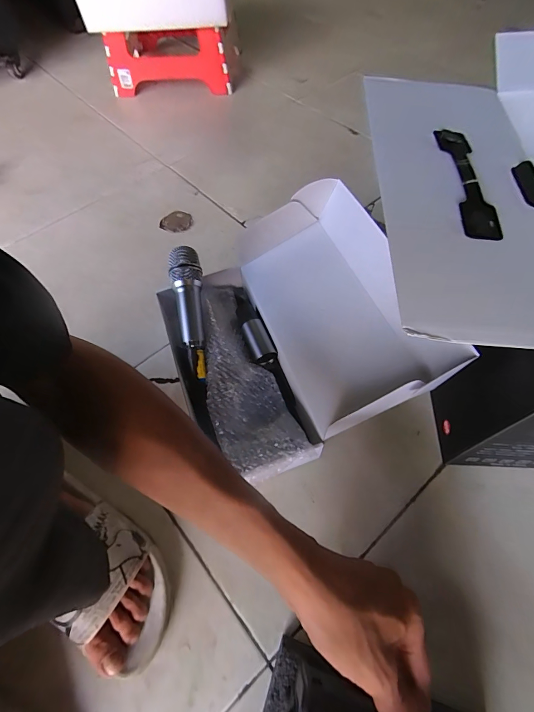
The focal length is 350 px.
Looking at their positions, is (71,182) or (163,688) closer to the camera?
(163,688)

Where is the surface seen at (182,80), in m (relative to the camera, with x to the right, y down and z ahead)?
(-0.217, -0.703, 0.895)

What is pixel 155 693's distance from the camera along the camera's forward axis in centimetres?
35.5

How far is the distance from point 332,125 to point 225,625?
959 mm

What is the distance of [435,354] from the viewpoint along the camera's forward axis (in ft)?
1.250

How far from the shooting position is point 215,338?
499mm

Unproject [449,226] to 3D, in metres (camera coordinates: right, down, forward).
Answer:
(0.136, -0.097, 0.261)

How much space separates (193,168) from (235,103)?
0.299 metres

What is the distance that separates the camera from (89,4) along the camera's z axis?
766mm

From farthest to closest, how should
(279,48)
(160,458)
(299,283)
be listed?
1. (279,48)
2. (299,283)
3. (160,458)

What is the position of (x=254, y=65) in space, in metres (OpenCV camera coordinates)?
(-0.035, -0.820, 0.990)

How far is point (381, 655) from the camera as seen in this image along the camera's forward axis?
210 mm

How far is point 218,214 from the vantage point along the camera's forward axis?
27.97 inches

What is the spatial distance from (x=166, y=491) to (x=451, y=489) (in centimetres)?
36.6

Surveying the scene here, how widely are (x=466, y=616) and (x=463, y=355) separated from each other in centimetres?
27.2

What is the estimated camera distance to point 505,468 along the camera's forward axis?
44.6cm

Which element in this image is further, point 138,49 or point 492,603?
point 138,49

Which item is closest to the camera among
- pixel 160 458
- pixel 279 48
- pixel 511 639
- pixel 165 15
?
pixel 160 458

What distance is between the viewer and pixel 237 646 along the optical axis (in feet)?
1.228

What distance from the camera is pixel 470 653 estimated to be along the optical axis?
1.136ft

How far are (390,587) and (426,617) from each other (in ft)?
0.575

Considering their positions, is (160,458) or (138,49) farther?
(138,49)

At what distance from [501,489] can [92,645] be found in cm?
48.6
